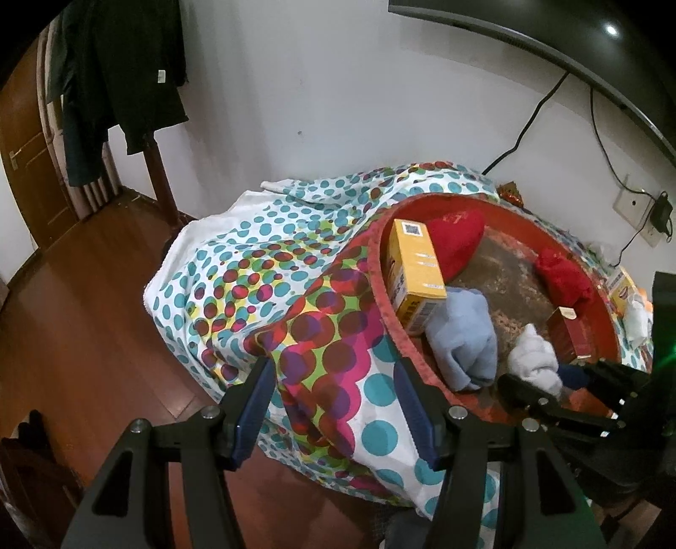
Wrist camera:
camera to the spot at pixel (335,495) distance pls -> The spot at pixel (335,495) sits about 56.9 centimetres away.
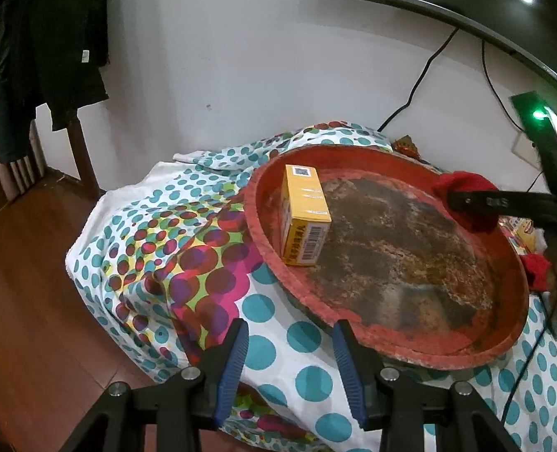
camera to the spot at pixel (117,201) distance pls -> The spot at pixel (117,201) sits about 48.1 centimetres away.
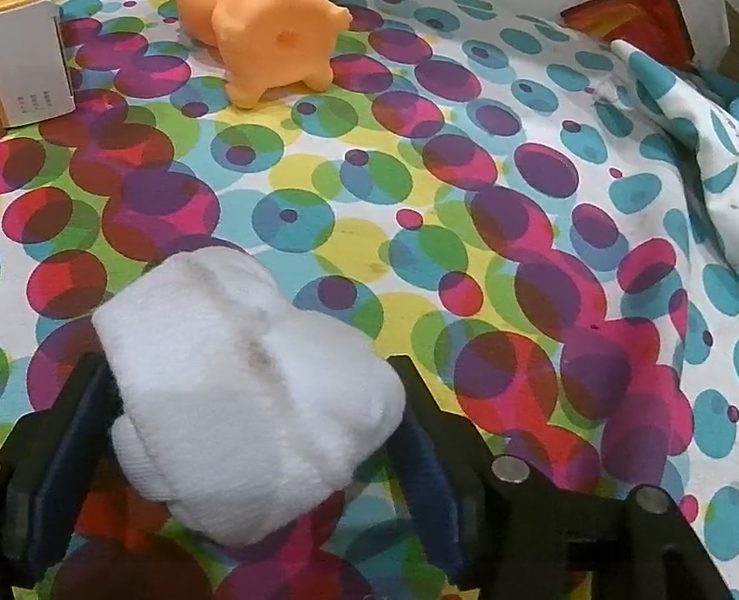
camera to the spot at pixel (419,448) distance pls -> The spot at pixel (419,448) sits about 9.8 centimetres away.
